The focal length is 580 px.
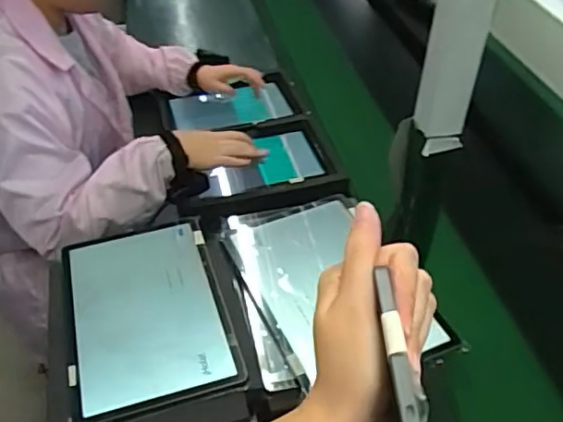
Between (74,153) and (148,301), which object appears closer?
(148,301)

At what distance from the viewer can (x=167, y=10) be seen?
1.905m

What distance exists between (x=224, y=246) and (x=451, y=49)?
330 millimetres

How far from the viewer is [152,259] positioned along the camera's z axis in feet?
2.259

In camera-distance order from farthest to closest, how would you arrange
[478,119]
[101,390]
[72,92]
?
[478,119] > [72,92] > [101,390]

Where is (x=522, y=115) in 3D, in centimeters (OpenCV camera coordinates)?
(44.4, -17.4, 109.2)

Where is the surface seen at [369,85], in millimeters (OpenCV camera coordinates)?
(277, -395, 1872)

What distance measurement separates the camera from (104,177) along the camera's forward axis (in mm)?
881

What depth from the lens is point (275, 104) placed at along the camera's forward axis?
1.297 meters

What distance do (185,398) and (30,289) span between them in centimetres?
65.0

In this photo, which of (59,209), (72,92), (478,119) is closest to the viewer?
(59,209)

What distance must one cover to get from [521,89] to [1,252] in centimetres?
99.3

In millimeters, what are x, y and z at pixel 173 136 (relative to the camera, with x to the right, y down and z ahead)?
(-170, -117, 920)

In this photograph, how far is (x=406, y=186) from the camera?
0.712 metres

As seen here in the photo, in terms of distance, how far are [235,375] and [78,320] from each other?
18.2 centimetres

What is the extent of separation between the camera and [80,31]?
3.425 feet

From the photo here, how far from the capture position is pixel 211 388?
0.555 metres

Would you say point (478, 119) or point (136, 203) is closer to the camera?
point (136, 203)

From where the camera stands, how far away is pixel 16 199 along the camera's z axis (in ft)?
2.784

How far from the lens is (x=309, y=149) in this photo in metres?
1.189

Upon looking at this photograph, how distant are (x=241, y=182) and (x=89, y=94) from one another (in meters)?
0.334

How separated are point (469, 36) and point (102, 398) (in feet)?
1.658

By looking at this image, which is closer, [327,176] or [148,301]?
[148,301]
